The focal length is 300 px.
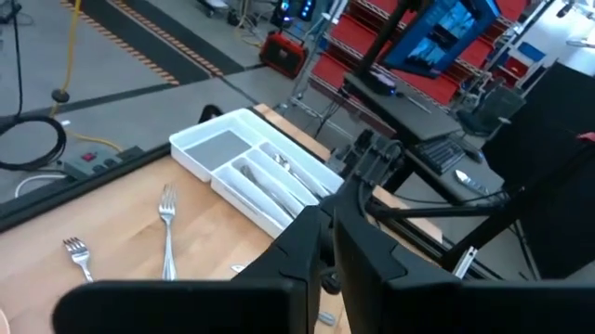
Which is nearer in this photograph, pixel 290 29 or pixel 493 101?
pixel 493 101

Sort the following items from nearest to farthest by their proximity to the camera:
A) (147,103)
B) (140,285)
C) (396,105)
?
(140,285) → (396,105) → (147,103)

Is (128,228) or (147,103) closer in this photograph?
(128,228)

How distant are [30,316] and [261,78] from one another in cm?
320.8

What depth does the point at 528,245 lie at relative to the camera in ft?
9.90

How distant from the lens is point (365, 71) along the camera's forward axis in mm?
1314

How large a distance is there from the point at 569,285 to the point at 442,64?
177.4 cm

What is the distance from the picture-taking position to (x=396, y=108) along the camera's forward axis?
1.27 m

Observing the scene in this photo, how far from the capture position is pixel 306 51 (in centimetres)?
351.1

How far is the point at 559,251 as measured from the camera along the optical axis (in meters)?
2.70

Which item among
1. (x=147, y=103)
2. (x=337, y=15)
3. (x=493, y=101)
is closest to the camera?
(x=147, y=103)

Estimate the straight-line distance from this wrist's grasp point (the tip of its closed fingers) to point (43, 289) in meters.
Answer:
0.46

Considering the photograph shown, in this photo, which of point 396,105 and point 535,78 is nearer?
point 396,105

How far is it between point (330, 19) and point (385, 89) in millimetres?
1635

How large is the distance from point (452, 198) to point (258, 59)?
3191mm

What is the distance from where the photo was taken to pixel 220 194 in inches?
25.16

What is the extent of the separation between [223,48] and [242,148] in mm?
3058

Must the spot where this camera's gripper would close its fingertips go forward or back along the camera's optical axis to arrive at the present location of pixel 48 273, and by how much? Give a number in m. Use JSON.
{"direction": "forward", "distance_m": 0.295}

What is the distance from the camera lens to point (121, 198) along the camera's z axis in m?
0.53

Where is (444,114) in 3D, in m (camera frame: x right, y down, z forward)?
(0.767, -0.293, 1.585)

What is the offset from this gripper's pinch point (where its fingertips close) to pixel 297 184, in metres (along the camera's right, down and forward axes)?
(-0.014, 0.017, 0.646)

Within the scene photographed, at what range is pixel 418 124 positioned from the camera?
124.3cm

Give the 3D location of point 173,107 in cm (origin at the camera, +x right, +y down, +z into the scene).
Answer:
(-94.6, -47.1, 224.9)

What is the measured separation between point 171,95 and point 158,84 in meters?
0.14

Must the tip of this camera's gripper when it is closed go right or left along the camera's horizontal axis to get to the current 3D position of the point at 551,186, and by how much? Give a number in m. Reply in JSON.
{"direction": "right", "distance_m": 0.530}

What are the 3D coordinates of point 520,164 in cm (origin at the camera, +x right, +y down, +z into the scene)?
(270.2, -6.4, 365.6)

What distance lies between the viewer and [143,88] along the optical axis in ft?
7.35
